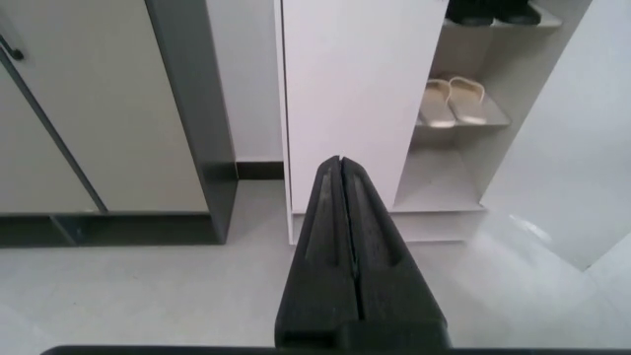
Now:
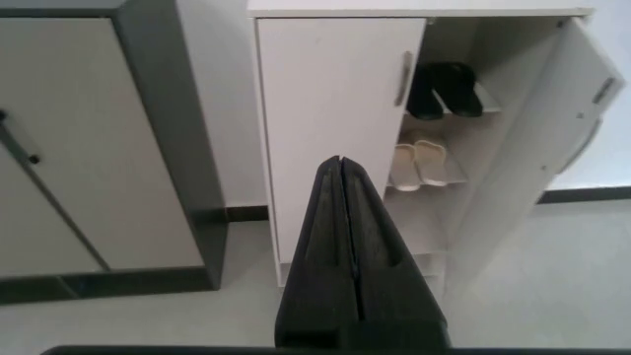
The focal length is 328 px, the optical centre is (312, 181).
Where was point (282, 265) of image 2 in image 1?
[294, 216]
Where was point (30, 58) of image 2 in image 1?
out of view
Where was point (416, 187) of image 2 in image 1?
[452, 124]
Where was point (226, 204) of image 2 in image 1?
[237, 158]
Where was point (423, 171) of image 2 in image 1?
[459, 109]
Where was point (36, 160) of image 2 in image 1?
[21, 56]
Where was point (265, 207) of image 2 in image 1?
[280, 163]
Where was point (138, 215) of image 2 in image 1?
[137, 139]
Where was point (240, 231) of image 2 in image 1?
[250, 189]
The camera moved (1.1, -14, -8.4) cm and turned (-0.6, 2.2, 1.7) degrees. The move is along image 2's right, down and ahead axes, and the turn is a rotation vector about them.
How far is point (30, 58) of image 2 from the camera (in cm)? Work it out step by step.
In image 1: out of view, so can't triangulate
Depth ≈ 43.2 cm
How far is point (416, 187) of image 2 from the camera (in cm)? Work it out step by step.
In image 1: (452, 124)
Lens distortion: small
Corrected for the turn = (452, 124) rotated by (0.6, -2.2, -1.7) degrees = (436, 117)
Shift in y = 117 - 187 = -70 px
Pixels from centre = 117 - 181 = -64 px
Depth = (focal length × move down - pixels from centre × move ahead) / shift = (328 × (-14) - (-64) × (-8.4)) / (-70) = (-4592 - 537.6) / (-70) = -5129.6 / (-70) = 73.3 cm
